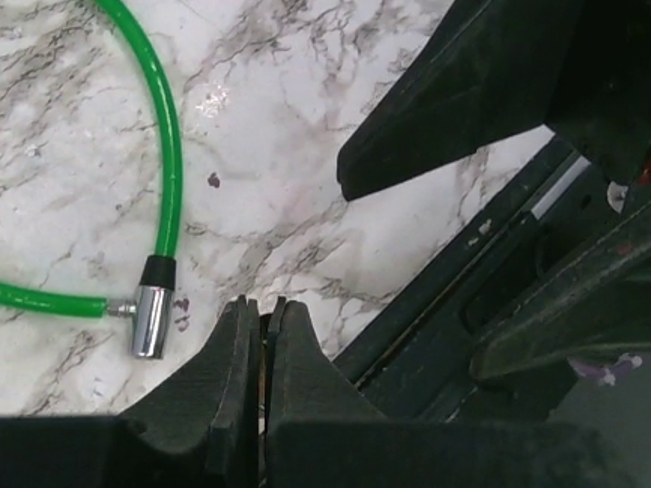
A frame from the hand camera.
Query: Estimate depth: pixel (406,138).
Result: 17.4 centimetres
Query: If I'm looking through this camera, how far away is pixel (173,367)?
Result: 34.5 centimetres
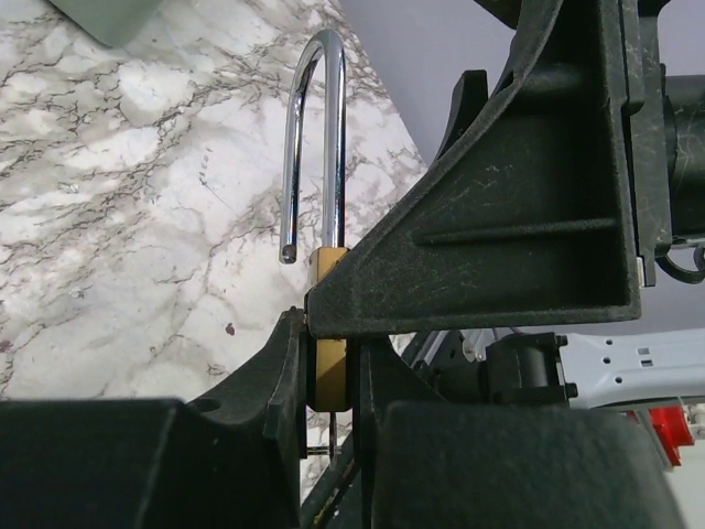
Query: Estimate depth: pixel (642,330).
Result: 66.7 centimetres
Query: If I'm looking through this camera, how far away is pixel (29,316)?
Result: 23.5 centimetres
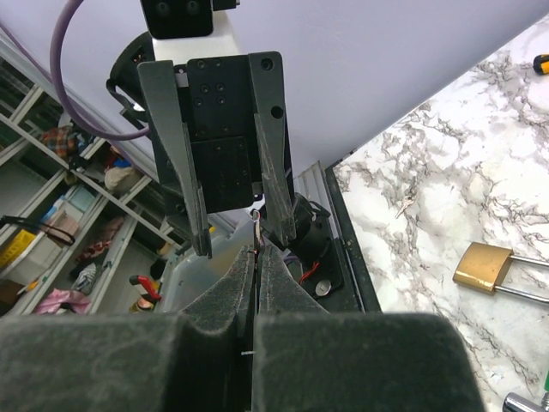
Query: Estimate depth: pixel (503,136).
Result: 49.8 centimetres
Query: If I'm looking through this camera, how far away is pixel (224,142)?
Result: 21.6 centimetres
